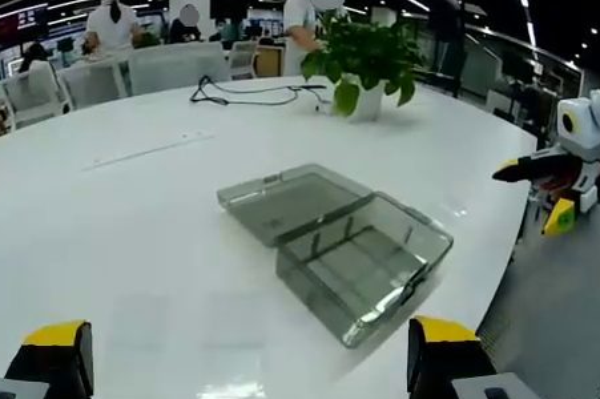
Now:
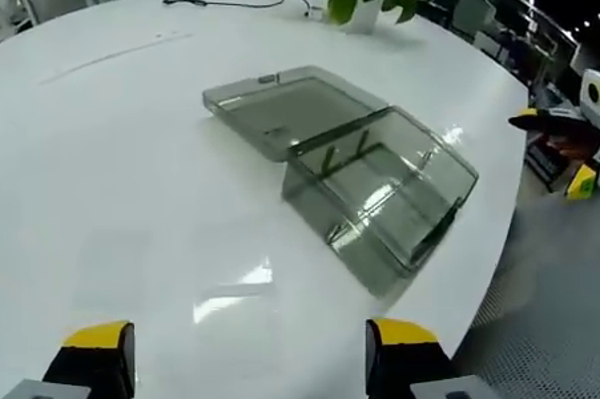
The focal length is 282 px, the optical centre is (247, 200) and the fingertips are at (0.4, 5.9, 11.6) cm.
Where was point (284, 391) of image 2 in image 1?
out of view
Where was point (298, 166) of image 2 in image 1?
[286, 251]
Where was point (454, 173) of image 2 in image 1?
[431, 242]
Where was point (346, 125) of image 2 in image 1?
[332, 213]
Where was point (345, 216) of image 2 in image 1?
[323, 289]
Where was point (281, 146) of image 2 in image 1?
[272, 235]
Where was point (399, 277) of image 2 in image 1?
[375, 332]
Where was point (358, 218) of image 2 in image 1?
[340, 290]
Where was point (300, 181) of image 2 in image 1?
[288, 263]
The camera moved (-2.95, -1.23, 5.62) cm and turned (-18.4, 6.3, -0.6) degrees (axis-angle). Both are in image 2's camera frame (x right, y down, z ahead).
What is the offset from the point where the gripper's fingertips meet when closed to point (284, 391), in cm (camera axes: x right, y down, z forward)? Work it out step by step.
Same point in image 1: out of view, so can't triangulate
Depth ≈ 13.3 cm
Right of the camera ≈ 2.1 cm
Down from the camera ≈ 10.9 cm
From the fingertips = (right, down, depth) - fingertips = (2.1, 10.9, 13.3) - (0.4, 5.9, 11.6) = (1.7, 5.0, 1.7) cm
If I closed now, would that point be between the fingertips? no
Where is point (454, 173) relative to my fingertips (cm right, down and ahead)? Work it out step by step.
Same point in image 1: (431, 242)
Lens distortion: too large to triangulate
Depth ≈ 21.8 cm
Right of the camera ≈ 20.0 cm
Down from the camera ≈ -2.6 cm
From the fingertips = (right, down, depth) - fingertips = (20.0, -2.6, 21.8) - (0.4, 5.9, 11.6) = (19.6, -8.5, 10.2) cm
If I closed now, would that point be between the fingertips? no
